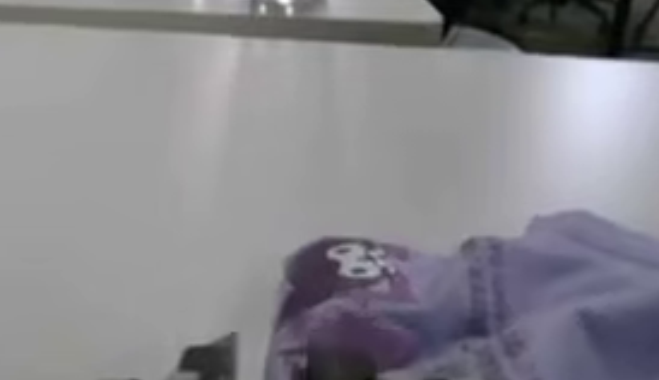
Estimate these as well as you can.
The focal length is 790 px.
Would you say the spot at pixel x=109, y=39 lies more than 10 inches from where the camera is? Yes
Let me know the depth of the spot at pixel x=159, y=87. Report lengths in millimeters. Around 472 millimeters.
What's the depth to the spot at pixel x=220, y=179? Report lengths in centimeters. I'd say 37.2 centimeters.
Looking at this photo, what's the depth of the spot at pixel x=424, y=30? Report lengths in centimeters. Roughly 64.1 centimeters.
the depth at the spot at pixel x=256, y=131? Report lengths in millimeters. Looks like 425 millimeters.
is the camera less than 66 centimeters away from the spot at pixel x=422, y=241 Yes
